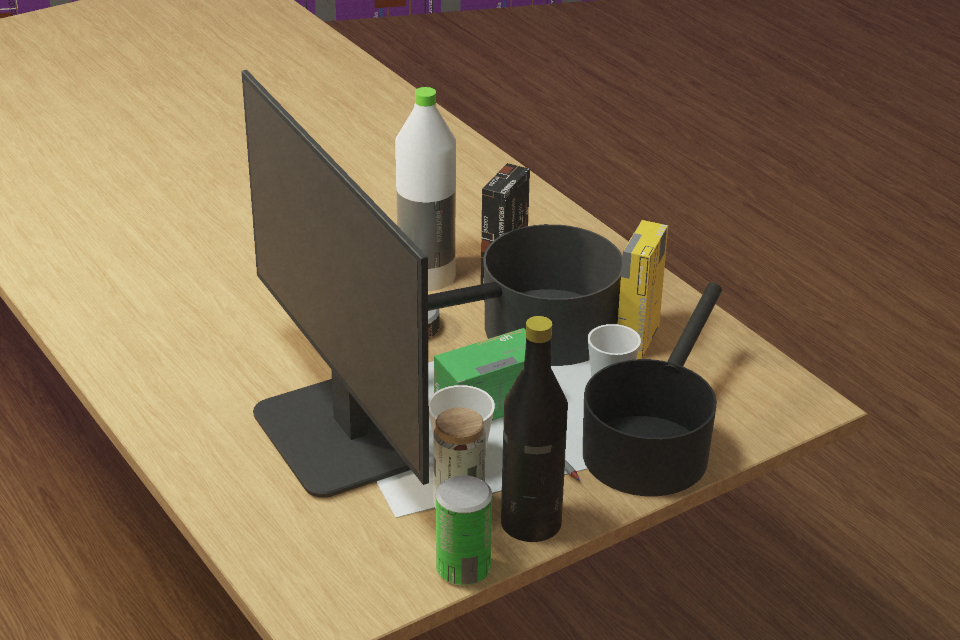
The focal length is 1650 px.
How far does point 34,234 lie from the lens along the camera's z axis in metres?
2.610

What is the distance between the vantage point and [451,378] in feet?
7.138

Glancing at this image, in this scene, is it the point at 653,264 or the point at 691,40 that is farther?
the point at 691,40

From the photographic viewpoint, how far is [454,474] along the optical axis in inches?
79.33

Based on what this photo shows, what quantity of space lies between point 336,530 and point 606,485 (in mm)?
352

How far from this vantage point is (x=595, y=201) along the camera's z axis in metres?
3.960

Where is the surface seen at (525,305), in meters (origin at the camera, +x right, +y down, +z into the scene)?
(0.063, -0.020, 2.282)

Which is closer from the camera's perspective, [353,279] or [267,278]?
[353,279]

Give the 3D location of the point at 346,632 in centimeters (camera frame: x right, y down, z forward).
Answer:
(-15.4, 36.0, 190.2)

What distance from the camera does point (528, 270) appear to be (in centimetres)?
246.3

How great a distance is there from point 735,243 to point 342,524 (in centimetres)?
196.1

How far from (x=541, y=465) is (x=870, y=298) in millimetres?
1853

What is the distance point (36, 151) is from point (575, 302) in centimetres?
108.6

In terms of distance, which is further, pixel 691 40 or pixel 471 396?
pixel 691 40

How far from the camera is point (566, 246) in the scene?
2444 mm

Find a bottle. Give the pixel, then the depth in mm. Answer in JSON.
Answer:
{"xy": [428, 187], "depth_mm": 2389}

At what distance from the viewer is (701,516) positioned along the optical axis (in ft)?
9.928

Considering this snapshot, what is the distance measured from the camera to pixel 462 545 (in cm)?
192.7

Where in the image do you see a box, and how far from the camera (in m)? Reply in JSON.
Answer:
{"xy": [643, 281], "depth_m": 2.280}
